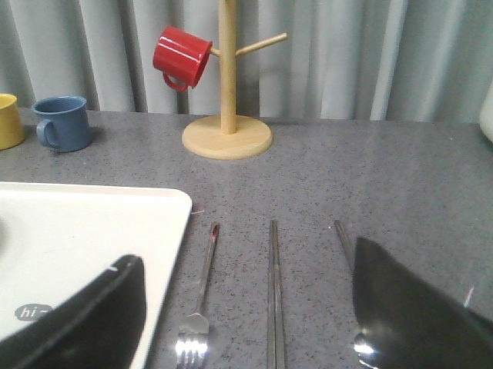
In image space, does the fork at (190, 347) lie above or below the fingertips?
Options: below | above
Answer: below
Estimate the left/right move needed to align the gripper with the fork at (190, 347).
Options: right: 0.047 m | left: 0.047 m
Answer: left: 0.047 m
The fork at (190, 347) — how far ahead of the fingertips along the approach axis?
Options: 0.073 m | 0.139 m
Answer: 0.139 m
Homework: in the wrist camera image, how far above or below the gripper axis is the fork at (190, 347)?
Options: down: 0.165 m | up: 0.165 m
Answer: down: 0.165 m
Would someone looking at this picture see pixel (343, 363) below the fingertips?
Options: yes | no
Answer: yes
